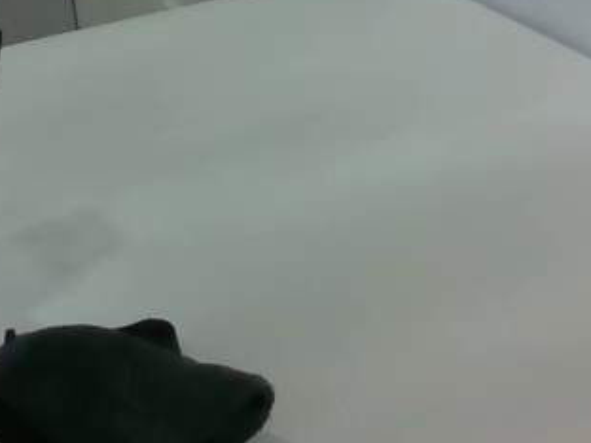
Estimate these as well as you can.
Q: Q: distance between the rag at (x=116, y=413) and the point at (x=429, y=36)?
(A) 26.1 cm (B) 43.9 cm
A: B
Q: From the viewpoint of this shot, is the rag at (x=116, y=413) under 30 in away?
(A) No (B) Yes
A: B
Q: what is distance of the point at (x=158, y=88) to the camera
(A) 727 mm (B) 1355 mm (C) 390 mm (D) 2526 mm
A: A
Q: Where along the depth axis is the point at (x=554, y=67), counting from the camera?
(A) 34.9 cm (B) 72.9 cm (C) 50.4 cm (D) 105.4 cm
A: B
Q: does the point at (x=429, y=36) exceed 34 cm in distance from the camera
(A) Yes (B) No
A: A
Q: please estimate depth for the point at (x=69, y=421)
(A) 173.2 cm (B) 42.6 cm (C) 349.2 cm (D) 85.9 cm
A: B
